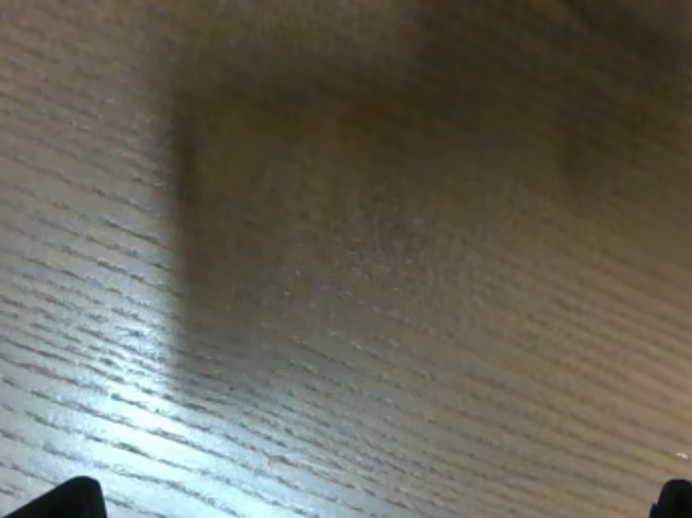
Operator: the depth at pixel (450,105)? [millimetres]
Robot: 145 mm
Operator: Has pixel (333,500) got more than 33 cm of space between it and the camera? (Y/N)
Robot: N
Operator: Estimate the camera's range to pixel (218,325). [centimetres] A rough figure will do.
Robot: 15 cm
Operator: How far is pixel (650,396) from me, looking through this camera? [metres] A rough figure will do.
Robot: 0.16 m
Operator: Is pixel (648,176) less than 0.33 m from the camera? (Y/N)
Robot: Y
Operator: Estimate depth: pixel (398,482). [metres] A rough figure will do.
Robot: 0.16 m
